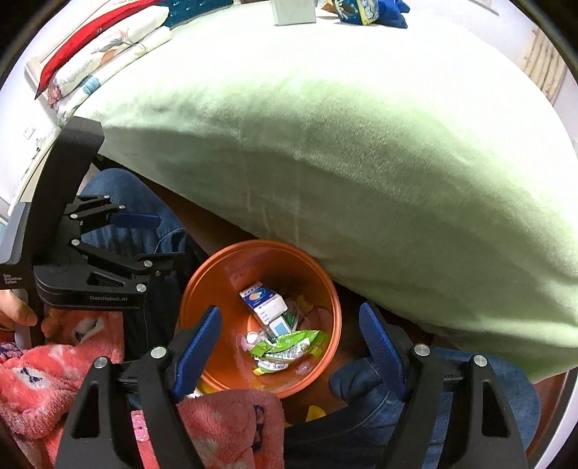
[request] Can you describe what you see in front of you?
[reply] A gripper with blue-padded jaws is held over a round orange-brown container of packets and wrappers, beside a bed with a pale green sheet and a person in jeans and a pink patterned top.
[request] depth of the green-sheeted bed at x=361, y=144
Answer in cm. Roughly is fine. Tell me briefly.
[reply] The depth of the green-sheeted bed at x=361, y=144 is 12 cm.
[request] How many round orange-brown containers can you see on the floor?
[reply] Just one
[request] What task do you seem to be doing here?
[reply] Picking up litter, such as empty packets, and putting it in a container.
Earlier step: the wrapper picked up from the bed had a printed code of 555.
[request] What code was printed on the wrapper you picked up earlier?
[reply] 555
